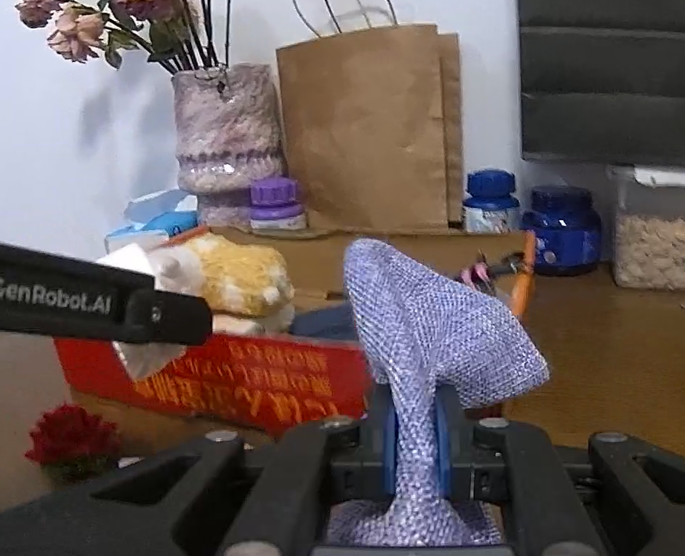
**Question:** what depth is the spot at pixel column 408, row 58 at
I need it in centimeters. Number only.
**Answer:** 52.4

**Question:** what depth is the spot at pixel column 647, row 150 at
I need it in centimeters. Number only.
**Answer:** 41.1

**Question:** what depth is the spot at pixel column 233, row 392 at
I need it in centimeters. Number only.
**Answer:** 30.3

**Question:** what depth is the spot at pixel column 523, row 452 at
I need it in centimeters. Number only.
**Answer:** 8.4

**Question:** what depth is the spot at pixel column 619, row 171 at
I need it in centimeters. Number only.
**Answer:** 43.3

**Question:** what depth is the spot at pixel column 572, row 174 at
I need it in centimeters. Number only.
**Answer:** 54.9

